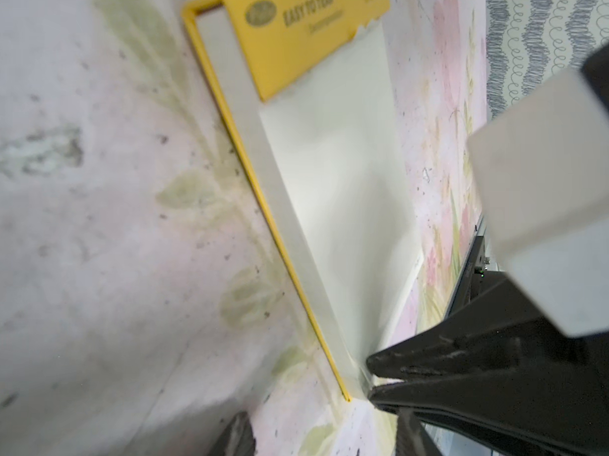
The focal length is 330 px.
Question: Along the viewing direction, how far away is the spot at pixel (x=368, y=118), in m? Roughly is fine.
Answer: 0.14 m

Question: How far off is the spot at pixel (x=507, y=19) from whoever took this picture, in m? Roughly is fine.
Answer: 0.52 m

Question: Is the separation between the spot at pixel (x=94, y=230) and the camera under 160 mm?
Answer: Yes

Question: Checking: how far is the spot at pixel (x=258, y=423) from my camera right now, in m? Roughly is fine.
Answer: 0.10 m

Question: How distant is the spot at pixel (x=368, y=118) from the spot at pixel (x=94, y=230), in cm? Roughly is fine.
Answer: 10 cm

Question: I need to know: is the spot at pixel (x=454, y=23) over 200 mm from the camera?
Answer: Yes

